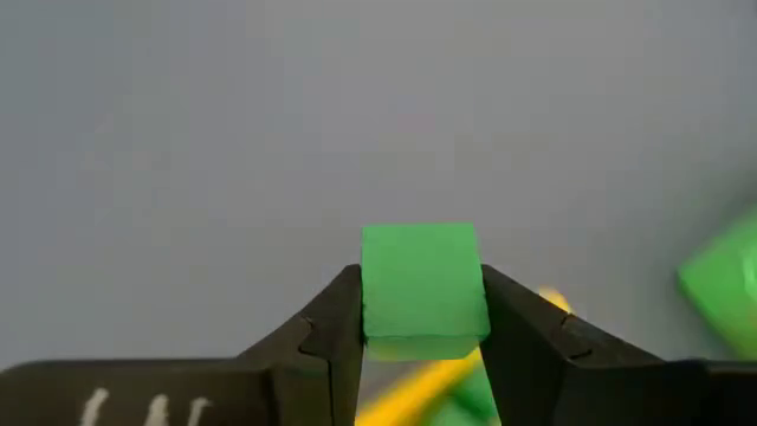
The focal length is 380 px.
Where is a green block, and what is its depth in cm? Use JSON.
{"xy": [424, 301], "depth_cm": 9.4}
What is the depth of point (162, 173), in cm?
21.3
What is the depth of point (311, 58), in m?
0.231
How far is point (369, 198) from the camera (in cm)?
22.2
